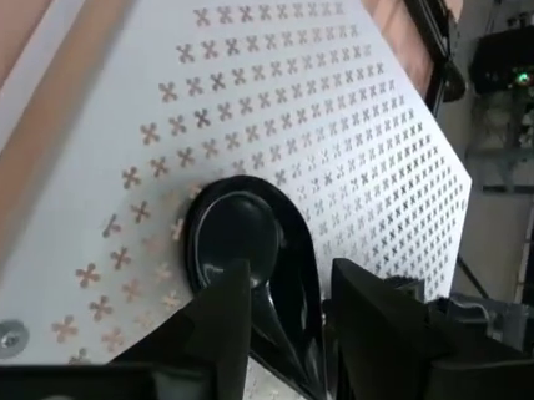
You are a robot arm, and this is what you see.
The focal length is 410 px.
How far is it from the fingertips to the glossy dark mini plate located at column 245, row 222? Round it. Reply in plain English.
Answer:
5 cm.
